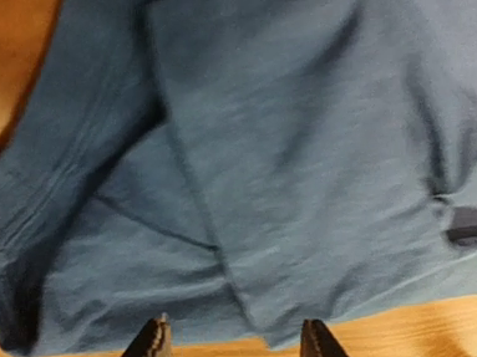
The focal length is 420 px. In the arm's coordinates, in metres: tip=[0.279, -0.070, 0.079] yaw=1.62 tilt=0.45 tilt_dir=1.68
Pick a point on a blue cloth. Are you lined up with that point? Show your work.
Blue cloth: at (299, 115)
Going straight down, the gripper lands at: (157, 206)
Gap right in the picture ≈ 0.053 m
Gap up in the picture ≈ 0.029 m
Picture right, in the arm's axes = (cos(yaw), sin(yaw)) = (cos(1.62), sin(1.62)) = (-0.049, 0.999)
Picture up, in the arm's axes = (-sin(yaw), cos(yaw)) = (-0.999, -0.049)
Move = gap right × picture right + gap up × picture up = 0.053 × (-0.049, 0.999) + 0.029 × (-0.999, -0.049) = (-0.032, 0.052) m
New position = tip + move = (0.279, -0.070) + (-0.032, 0.052) = (0.247, -0.018) m
Length of the move = √((-0.032)² + 0.052²) = 0.061 m
Lined up (within 0.02 m)? 0.061 ≥ 0.02, so no
